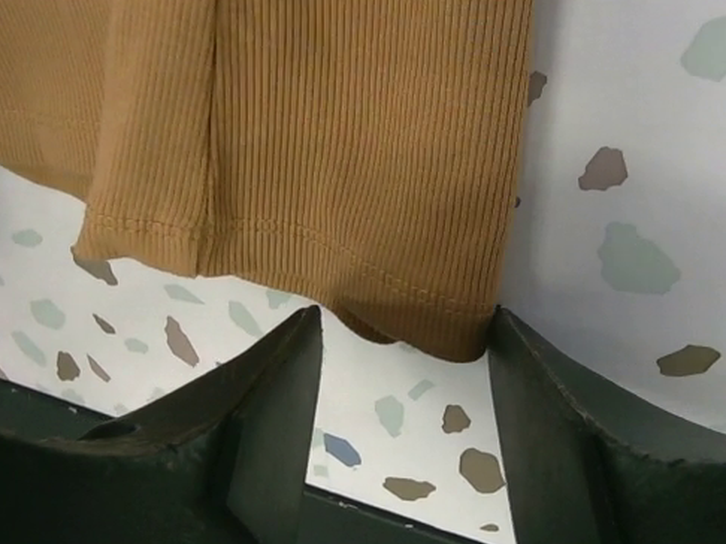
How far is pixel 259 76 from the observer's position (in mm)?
127

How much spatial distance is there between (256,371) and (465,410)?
8.6 cm

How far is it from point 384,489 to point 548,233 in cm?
11.7

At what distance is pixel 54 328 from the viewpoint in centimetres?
24.3

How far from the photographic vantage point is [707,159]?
10.9cm

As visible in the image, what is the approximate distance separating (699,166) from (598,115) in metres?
0.022

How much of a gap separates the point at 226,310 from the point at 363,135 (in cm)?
8.7

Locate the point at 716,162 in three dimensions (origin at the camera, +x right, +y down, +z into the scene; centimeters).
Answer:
(6.9, -2.1, 10.9)

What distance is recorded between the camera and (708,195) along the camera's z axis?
4.42 inches

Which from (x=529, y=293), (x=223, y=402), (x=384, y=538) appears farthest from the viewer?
(x=384, y=538)

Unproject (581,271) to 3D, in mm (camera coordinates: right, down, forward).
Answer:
(51, 0, 133)

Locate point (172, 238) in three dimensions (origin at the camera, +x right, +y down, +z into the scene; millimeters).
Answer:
(-44, -8, 141)

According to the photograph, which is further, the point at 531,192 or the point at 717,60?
the point at 531,192

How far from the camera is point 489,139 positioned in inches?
4.59

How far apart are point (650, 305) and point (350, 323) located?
0.241ft

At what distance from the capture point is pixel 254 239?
15.1 centimetres

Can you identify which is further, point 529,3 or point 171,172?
point 171,172

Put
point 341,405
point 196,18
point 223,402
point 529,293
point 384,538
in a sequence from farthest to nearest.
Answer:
point 384,538 > point 341,405 > point 529,293 > point 196,18 > point 223,402

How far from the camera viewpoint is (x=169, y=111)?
0.126 metres

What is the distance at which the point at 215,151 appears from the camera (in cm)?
13.4

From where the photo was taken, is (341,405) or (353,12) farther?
(341,405)

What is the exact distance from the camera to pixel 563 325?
14.2 centimetres
